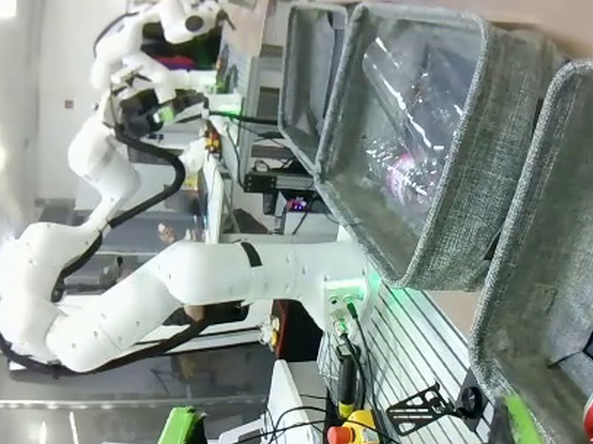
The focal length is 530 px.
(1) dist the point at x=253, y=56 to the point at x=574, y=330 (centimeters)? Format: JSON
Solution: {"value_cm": 229.7}
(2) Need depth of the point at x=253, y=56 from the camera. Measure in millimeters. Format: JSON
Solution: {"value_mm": 2432}
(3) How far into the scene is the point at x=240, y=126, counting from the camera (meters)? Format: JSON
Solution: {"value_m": 2.470}
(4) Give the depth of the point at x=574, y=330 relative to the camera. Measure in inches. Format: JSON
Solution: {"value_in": 13.5}
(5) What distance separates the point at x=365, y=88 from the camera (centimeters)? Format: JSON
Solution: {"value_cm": 62.1}
